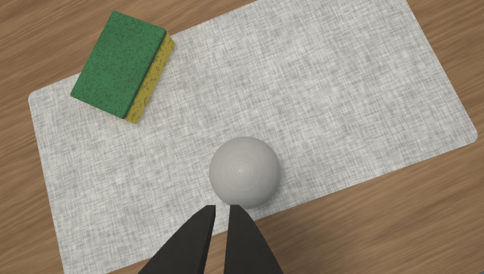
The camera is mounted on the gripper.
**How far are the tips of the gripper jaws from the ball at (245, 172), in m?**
0.062 m.

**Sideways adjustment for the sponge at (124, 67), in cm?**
11.1 cm left.

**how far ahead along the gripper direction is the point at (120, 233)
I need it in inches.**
5.0 in.

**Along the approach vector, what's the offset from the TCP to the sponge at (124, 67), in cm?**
13.8 cm.

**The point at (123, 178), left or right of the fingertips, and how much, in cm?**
11.7 cm left.

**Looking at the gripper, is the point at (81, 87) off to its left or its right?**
Left.

